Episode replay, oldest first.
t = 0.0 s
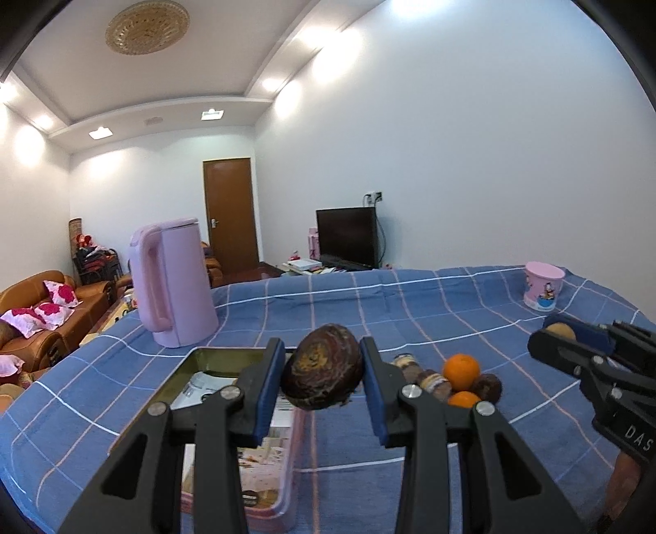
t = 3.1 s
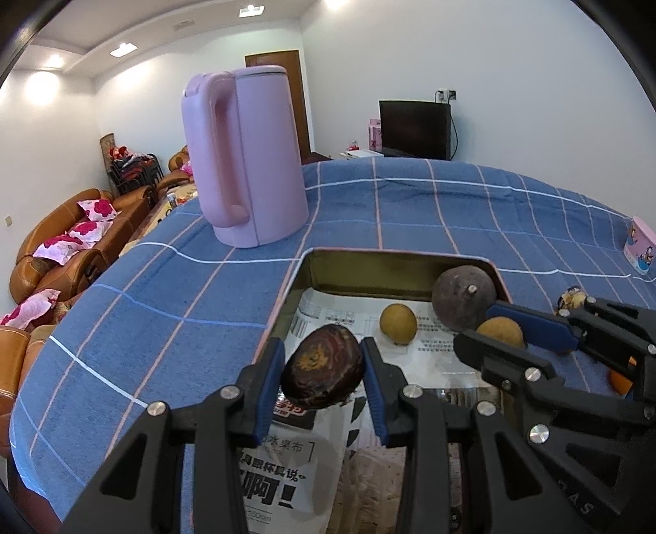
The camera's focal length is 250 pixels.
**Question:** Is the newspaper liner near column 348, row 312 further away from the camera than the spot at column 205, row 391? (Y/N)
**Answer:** Y.

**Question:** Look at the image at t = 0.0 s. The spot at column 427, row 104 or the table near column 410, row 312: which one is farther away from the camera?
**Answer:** The spot at column 427, row 104.

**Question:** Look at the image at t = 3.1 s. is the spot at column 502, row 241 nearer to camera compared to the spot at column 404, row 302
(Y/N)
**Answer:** N.

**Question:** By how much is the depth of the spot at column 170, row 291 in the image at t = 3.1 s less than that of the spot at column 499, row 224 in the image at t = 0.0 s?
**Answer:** 79.4 centimetres.

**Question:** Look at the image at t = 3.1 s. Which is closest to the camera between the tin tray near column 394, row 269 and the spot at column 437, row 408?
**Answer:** The spot at column 437, row 408.

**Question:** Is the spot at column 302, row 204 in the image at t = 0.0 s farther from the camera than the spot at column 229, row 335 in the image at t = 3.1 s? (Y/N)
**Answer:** Y.

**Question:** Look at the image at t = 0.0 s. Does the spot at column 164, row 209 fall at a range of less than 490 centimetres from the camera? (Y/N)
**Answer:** Y.

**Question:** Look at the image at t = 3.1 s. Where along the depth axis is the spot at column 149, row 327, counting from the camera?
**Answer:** About 19.4 centimetres.

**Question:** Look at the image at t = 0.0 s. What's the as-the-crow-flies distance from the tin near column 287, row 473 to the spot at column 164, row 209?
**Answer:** About 439.4 centimetres.

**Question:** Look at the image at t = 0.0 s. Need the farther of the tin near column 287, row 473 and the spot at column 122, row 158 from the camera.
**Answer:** The spot at column 122, row 158.

